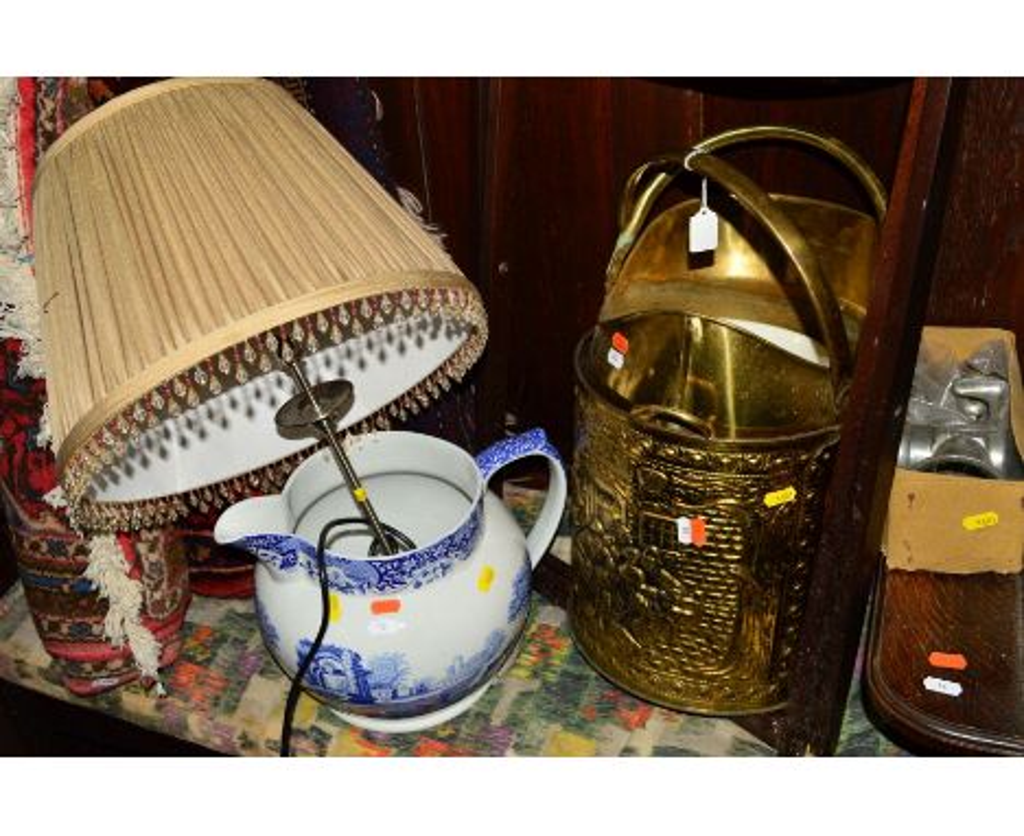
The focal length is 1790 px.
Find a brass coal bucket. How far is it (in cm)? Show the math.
Location: (714, 430)
Endpoints: (670, 705), (762, 128)
Size in the image = sqrt((762 - 670)**2 + (705 - 128)**2) = 584 px
Actual size ~ 47.4 cm
Distance = focal length * actual size / size in the image = 1790 * 47.4 / 584 = 145.3 cm
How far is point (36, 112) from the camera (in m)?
1.361
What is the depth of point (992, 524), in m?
1.459
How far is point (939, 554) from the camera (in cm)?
148.1
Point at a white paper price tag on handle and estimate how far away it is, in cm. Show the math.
Location: (703, 226)
Endpoints: (703, 250), (705, 180)
Size in the image = sqrt((705 - 703)**2 + (250 - 180)**2) = 70 px
Actual size ~ 5.6 cm
Distance = focal length * actual size / size in the image = 1790 * 5.6 / 70 = 143.2 cm
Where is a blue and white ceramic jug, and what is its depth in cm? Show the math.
Location: (403, 596)
Endpoints: (272, 648), (565, 482)
Size in the image = sqrt((565 - 272)**2 + (648 - 482)**2) = 337 px
Actual size ~ 26.4 cm
Distance = focal length * actual size / size in the image = 1790 * 26.4 / 337 = 140.2 cm
